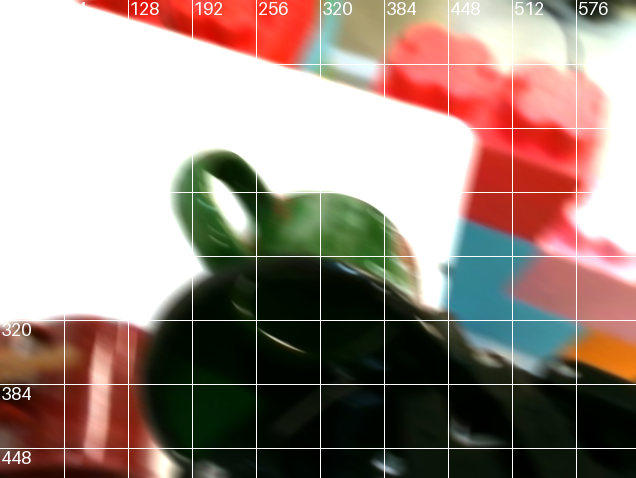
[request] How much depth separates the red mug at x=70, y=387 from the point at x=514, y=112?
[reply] The range offset of the point at x=514, y=112 beyond the red mug at x=70, y=387 is 42.1 centimeters.
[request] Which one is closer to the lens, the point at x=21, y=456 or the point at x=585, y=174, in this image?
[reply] Comparing the point at x=21, y=456 with the point at x=585, y=174, the nearer to the camera is the point at x=21, y=456.
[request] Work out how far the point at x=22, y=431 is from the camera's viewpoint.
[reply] The distance between the lens and the point at x=22, y=431 is 31.9 centimeters.
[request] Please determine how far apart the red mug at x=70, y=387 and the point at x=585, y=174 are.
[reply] The 3D distance between the red mug at x=70, y=387 and the point at x=585, y=174 comes to 65.6 centimeters.
